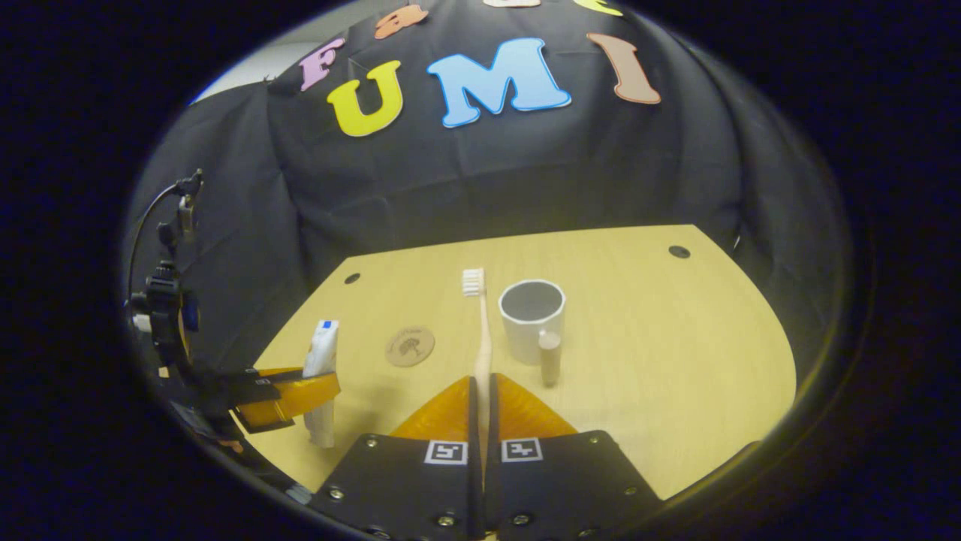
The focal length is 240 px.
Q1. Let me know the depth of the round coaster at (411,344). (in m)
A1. That's 0.370 metres.

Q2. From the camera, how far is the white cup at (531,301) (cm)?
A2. I'd estimate 31.5 centimetres.

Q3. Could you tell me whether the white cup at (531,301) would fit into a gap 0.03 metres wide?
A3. No.

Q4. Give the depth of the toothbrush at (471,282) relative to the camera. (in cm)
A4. About 19.0 centimetres.

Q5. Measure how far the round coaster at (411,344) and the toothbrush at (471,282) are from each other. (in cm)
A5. The distance is about 24.1 centimetres.

